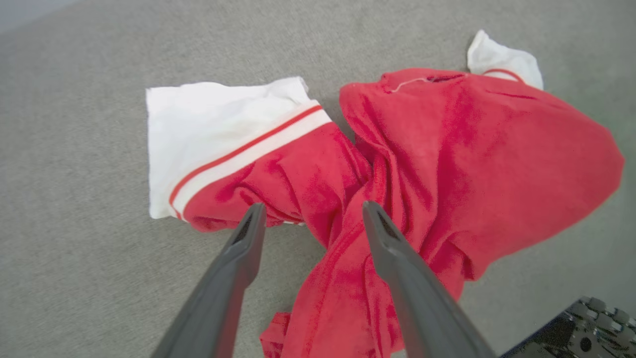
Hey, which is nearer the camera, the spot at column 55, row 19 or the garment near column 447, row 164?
The garment near column 447, row 164.

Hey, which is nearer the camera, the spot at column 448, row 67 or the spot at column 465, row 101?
The spot at column 465, row 101.

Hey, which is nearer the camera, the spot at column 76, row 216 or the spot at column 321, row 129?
The spot at column 321, row 129.

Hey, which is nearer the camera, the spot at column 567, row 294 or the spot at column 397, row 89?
The spot at column 397, row 89.

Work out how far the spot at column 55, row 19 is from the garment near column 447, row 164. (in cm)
Roughly 38.1 centimeters.

